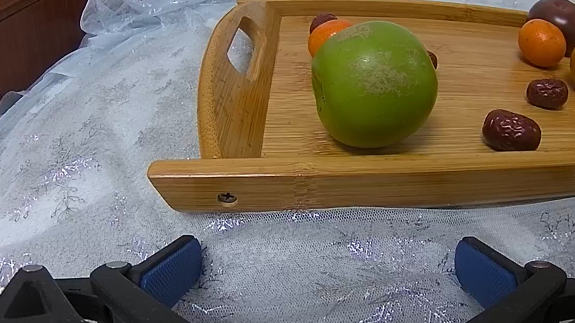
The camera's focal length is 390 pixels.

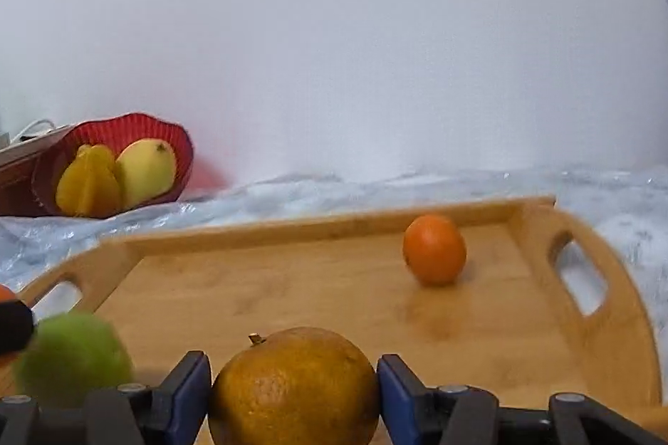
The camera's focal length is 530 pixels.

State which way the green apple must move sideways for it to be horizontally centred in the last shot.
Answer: Right.
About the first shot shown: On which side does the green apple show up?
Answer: Right.
